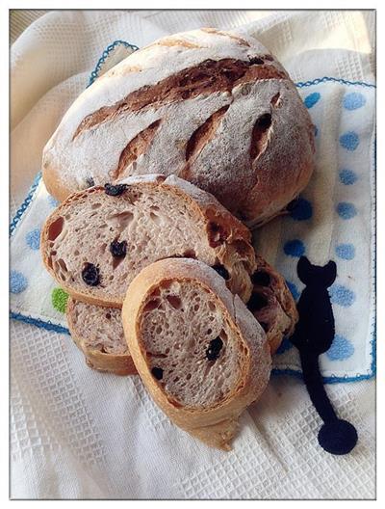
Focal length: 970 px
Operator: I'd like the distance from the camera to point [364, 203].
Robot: 656 mm
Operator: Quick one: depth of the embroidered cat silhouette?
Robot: 601 mm
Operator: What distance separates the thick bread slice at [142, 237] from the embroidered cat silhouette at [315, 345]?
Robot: 126 mm
